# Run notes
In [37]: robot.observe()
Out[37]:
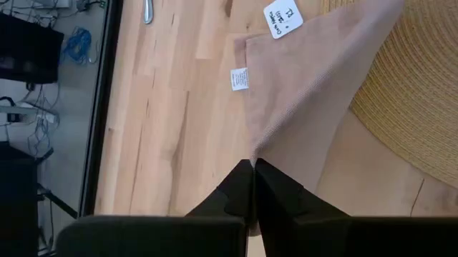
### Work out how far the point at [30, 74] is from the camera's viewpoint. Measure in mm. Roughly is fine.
The point at [30, 74] sits about 1991 millimeters away.

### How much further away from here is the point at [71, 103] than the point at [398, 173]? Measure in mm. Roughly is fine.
1798 millimeters.

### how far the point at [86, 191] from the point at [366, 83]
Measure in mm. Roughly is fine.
About 487 millimeters apart.

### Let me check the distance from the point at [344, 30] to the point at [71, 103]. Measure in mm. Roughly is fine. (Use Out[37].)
About 2340 millimeters apart.

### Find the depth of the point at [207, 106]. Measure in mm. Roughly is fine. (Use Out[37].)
Roughly 318 millimeters.

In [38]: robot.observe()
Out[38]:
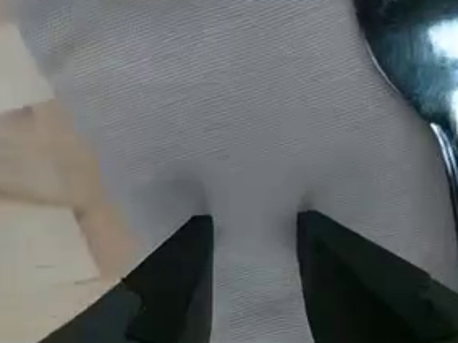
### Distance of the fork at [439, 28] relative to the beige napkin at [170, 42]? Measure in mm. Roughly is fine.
Estimated: 51 millimeters.

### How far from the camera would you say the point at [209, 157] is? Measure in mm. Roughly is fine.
It's about 113 millimeters away.

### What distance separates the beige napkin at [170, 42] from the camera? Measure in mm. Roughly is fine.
I'd estimate 104 millimeters.

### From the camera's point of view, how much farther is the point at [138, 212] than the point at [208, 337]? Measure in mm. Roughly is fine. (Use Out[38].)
Around 28 millimeters deeper.

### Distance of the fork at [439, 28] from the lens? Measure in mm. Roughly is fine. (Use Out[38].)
Depth: 95 millimeters.

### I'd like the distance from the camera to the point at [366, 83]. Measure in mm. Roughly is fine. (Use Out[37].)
I'd say 226 millimeters.

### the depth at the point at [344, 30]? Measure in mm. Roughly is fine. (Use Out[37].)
It's roughly 234 millimeters from the lens.

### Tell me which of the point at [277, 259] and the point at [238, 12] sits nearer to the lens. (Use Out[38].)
Closer: the point at [238, 12]

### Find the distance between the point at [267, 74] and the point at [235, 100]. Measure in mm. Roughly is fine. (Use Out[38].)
9 millimeters

